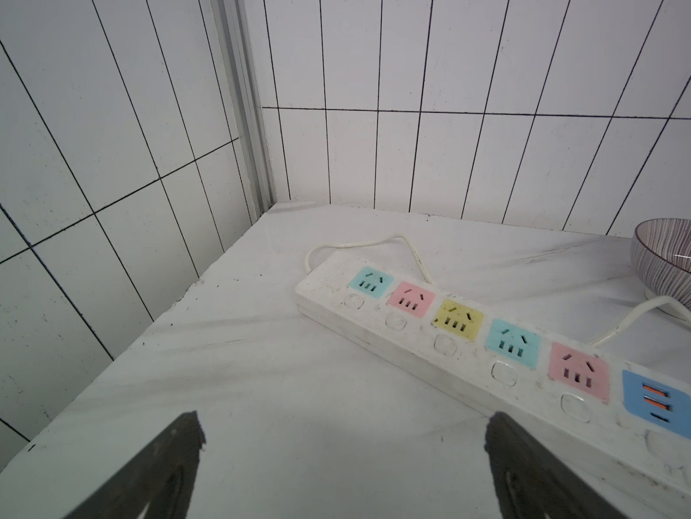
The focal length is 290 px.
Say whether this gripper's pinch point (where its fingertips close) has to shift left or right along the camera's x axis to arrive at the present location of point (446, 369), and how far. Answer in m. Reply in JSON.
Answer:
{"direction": "right", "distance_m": 0.073}

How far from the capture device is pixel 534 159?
37.7cm

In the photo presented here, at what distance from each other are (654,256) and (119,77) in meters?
0.517

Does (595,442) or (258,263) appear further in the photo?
(258,263)

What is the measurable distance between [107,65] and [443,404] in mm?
403

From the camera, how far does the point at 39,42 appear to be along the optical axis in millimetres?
217

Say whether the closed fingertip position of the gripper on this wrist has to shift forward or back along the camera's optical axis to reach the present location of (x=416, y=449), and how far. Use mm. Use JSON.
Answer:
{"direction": "forward", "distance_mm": 100}

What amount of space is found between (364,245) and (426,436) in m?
0.217

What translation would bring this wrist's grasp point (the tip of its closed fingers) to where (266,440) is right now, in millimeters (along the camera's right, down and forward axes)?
(-52, 65, 103)

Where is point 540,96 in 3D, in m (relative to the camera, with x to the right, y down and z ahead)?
(0.222, -0.175, 0.342)

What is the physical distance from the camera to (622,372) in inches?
8.08

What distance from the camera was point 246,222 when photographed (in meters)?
0.511

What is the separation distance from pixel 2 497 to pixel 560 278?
483 mm

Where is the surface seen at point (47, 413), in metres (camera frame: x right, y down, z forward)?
(-0.271, 0.131, 0.254)

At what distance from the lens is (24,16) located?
8.15 inches

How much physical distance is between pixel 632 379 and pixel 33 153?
1.523 ft

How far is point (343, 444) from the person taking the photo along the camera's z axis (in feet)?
0.644

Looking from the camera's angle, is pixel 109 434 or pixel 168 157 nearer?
pixel 109 434

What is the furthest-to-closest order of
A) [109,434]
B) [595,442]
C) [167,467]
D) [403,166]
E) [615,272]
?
[403,166] > [615,272] > [109,434] > [595,442] > [167,467]

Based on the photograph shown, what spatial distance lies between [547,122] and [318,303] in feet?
1.103

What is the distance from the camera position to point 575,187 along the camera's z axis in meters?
0.380

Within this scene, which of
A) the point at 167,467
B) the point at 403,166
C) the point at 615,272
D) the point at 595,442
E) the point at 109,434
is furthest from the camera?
the point at 403,166

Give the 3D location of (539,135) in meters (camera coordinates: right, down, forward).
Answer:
(0.234, -0.141, 0.362)

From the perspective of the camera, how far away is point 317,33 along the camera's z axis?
368 mm

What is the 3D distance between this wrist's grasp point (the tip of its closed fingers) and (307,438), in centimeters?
12.4

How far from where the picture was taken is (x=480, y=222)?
0.411 meters

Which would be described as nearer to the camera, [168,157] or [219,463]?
[219,463]
